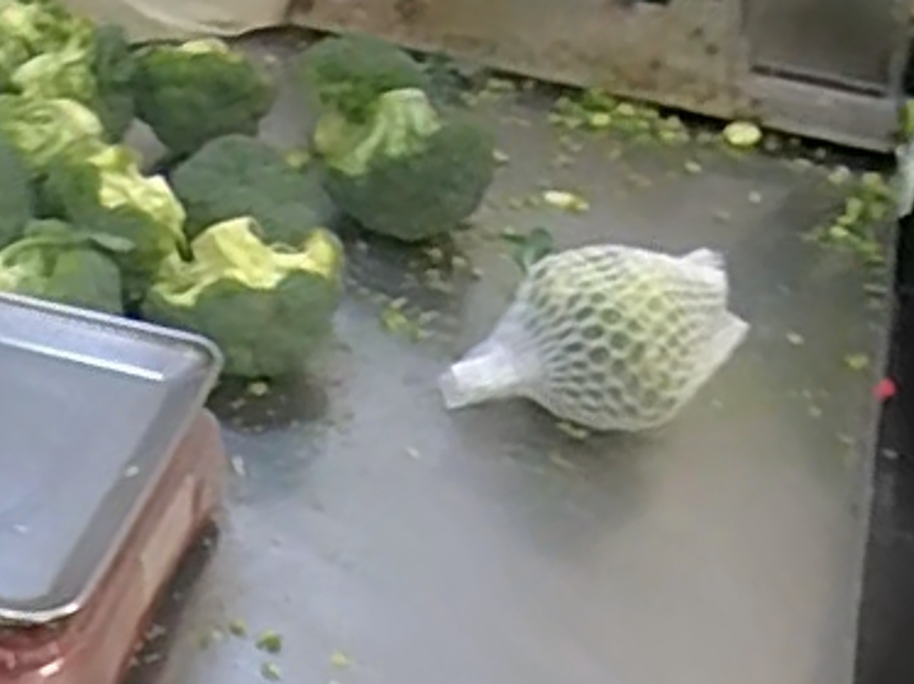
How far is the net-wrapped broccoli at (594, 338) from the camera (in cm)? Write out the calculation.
Edges: (439, 387), (748, 326)
True span ≈ 20.5 cm
Span in the image = sqrt((748 - 439)^2 + (387 - 326)^2) = 315 px
Focal length ≈ 1370 px
Depth = focal length * true span / span in the image = 1370 * 20.5 / 315 = 89.2 cm
